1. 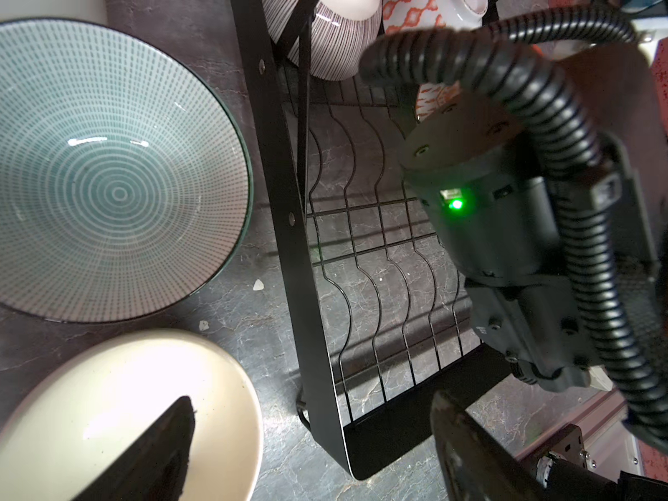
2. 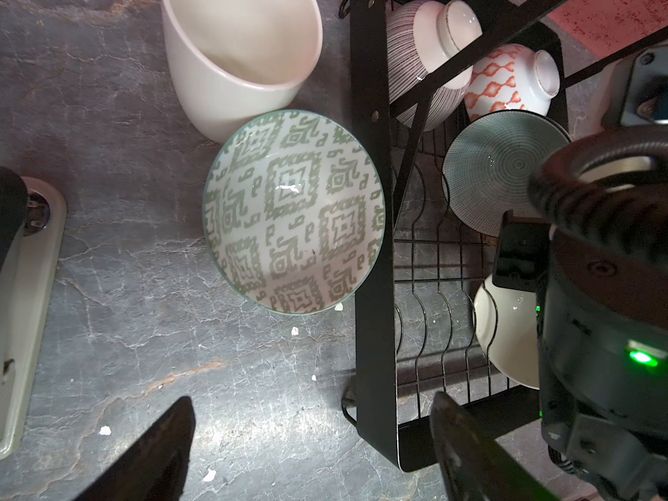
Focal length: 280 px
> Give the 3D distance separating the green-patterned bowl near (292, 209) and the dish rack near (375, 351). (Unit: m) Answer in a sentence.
The real-world distance between the green-patterned bowl near (292, 209) and the dish rack near (375, 351) is approximately 0.122 m.
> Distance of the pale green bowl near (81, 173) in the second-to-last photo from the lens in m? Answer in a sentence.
The pale green bowl near (81, 173) in the second-to-last photo has a depth from the camera of 0.132 m.
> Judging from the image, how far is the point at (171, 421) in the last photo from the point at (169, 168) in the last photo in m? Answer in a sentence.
The point at (171, 421) in the last photo and the point at (169, 168) in the last photo are 0.182 m apart.
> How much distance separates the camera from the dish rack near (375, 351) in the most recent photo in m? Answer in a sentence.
Relative to the camera, the dish rack near (375, 351) in the most recent photo sits at a depth of 0.222 m.
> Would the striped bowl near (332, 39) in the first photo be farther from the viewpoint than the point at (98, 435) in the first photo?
yes
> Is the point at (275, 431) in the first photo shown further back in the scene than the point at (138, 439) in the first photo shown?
yes
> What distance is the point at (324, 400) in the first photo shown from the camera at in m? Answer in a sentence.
The depth of the point at (324, 400) in the first photo shown is 0.185 m.
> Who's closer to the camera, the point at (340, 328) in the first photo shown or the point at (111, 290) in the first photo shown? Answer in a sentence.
Looking at the point at (340, 328) in the first photo shown and the point at (111, 290) in the first photo shown, what sits nearer the lens is the point at (111, 290) in the first photo shown.
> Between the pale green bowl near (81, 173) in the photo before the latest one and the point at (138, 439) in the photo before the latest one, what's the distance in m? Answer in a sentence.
As the crow flies, the pale green bowl near (81, 173) in the photo before the latest one to the point at (138, 439) in the photo before the latest one is 0.128 m.
